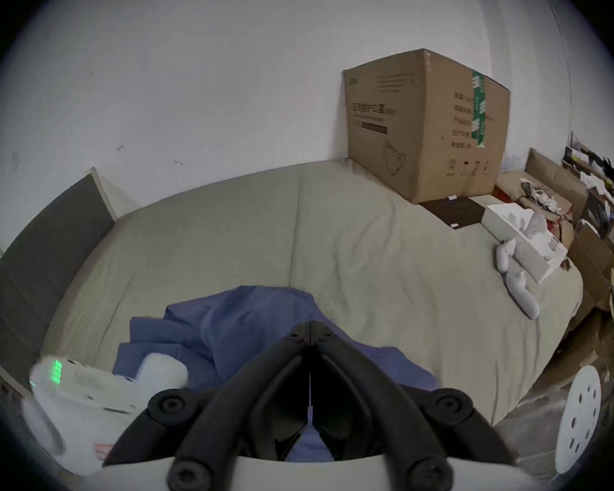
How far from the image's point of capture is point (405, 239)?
0.46m

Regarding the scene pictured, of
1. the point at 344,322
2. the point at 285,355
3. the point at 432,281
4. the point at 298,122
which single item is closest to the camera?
the point at 285,355

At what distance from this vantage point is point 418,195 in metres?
0.58

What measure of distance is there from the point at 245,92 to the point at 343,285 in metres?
0.95

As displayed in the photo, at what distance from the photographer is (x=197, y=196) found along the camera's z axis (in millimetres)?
844

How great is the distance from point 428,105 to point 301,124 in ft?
2.18

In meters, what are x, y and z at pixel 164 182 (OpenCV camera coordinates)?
(-0.792, -0.345, 0.888)

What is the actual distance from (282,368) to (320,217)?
513 millimetres

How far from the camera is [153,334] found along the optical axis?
0.30 metres

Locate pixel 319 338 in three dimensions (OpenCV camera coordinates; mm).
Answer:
(6, 44, 88)

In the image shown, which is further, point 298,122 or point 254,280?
point 298,122

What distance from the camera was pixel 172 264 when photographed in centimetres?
46.8

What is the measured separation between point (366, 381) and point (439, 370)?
0.28 metres

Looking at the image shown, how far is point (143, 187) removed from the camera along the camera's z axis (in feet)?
2.83

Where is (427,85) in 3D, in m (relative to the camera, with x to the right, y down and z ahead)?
(0.327, -0.430, 0.356)

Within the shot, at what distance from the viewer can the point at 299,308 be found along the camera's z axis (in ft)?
1.02

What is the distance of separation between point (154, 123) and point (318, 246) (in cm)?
103.0

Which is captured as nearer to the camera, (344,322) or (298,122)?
(344,322)

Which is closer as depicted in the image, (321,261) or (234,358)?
(234,358)

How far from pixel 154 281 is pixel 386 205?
708 millimetres

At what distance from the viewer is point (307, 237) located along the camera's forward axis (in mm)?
494

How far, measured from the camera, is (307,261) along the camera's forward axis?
1.410ft

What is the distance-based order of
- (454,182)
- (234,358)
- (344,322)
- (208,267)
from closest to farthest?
(234,358) → (344,322) → (208,267) → (454,182)
